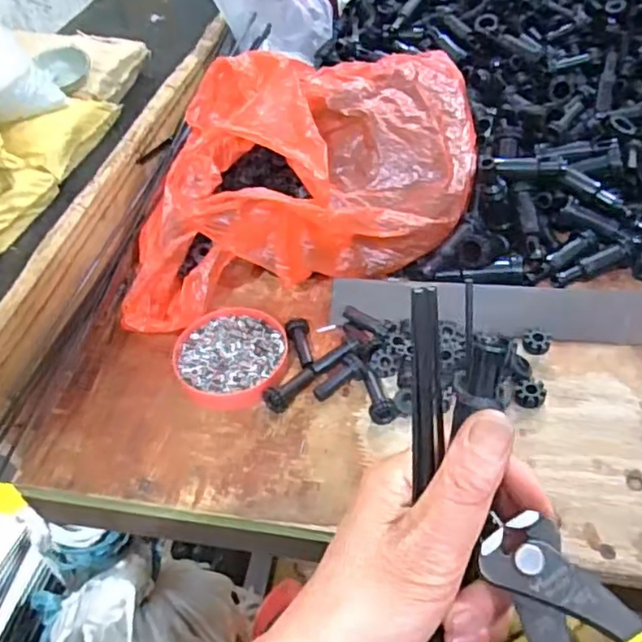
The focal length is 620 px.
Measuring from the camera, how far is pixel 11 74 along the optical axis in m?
1.887

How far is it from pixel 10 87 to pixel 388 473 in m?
2.058

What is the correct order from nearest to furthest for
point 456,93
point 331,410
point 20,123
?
point 331,410
point 456,93
point 20,123

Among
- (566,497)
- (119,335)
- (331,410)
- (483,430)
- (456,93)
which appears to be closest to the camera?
(483,430)

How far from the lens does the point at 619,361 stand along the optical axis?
43.6 centimetres

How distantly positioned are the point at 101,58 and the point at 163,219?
2.151 meters

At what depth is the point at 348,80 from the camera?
52.1 cm

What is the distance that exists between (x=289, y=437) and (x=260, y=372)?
0.185 ft

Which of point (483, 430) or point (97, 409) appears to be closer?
point (483, 430)

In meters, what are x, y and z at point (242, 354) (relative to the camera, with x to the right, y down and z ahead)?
(-0.057, 0.025, 0.456)

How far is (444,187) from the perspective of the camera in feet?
1.590

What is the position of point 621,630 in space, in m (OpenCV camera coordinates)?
(0.101, 0.104, 0.209)

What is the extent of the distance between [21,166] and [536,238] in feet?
5.705

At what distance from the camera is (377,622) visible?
8.54 inches

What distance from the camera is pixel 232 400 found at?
0.434 metres

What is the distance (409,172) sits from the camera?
494 millimetres

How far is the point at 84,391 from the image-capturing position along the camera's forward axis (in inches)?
17.82

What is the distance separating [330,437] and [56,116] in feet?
6.428

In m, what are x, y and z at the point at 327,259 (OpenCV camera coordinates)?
(0.005, -0.047, 0.477)

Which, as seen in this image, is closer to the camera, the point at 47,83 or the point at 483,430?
the point at 483,430

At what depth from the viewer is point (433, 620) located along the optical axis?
218 millimetres

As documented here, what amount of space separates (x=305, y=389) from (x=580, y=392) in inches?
7.32
